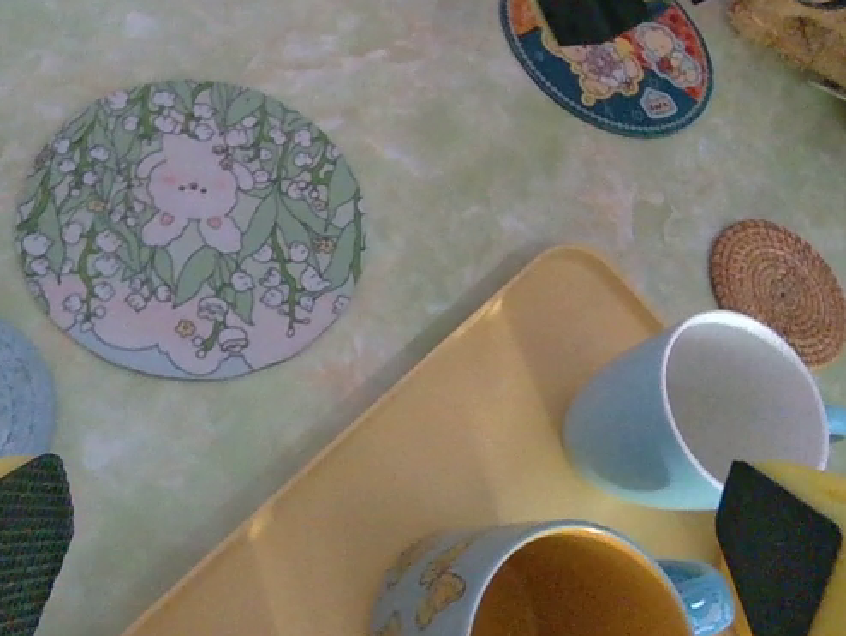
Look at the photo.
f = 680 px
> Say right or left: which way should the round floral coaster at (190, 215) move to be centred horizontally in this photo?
Right.
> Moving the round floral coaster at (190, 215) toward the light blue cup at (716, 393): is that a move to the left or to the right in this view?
Right.
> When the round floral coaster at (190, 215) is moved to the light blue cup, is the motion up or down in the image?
Down.
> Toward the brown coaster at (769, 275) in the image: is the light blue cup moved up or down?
Up.
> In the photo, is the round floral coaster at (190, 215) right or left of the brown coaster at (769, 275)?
Left.
